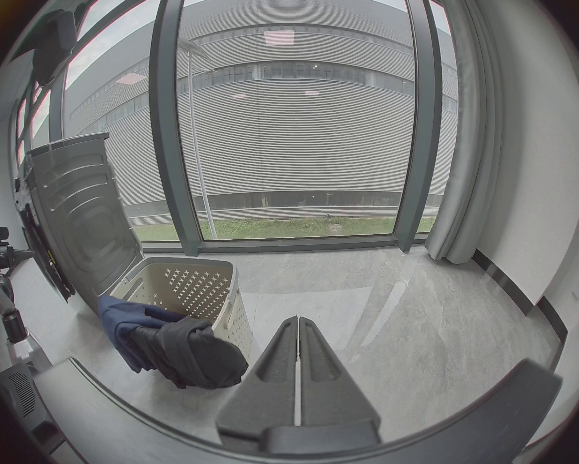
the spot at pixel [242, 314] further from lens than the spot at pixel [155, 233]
Nope.
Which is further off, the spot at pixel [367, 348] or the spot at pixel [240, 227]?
The spot at pixel [240, 227] is the farther one.
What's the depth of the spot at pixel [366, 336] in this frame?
The camera is 56.5 centimetres from the spot at pixel [366, 336].
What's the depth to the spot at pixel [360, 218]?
That's 109.3 centimetres.
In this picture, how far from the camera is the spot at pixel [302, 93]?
Depth: 71.6 centimetres.
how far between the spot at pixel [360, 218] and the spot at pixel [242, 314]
approx 95.5 centimetres
